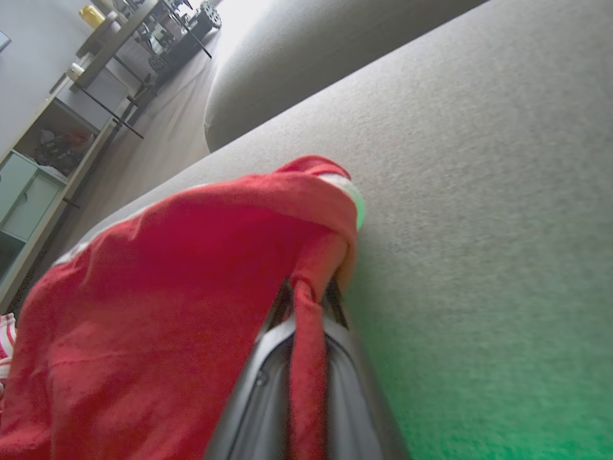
Prompt: Depth of the surface at (77, 152) minus depth of the surface at (9, 172)?
Response: about 455mm

Prompt: Depth estimate for the surface at (423, 266), please.
Response: about 134mm

Prompt: How far is the surface at (541, 203) away from the surface at (428, 372)?
Response: about 77mm

Prompt: Length of the straight line joining the surface at (575, 435) and the surface at (419, 386)?
Response: about 44mm

Prompt: Is the surface at (575, 435) nearer to the camera than the surface at (428, 372), or the other way round?
Response: the surface at (575, 435)

Prompt: From where this photo was taken, how far away is the surface at (419, 386)?
Response: about 113mm

Prompt: The surface at (541, 203) — depth?
Response: about 121mm

Prompt: Can you estimate how far the surface at (77, 152) is from the surface at (423, 266)?
Response: about 2651mm

